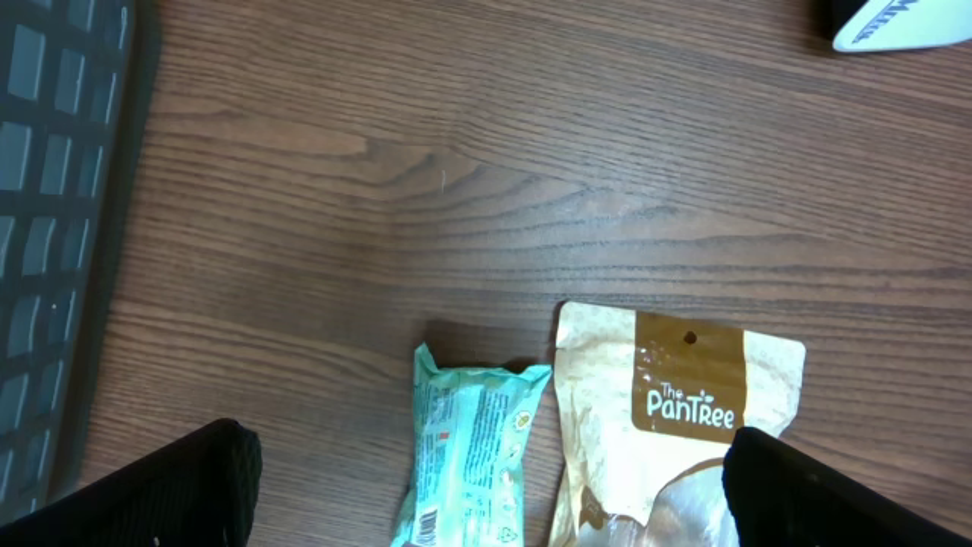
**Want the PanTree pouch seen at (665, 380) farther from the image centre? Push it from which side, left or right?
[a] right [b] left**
[b] left

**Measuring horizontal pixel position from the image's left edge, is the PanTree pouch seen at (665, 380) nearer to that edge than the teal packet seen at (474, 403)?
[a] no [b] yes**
[a] no

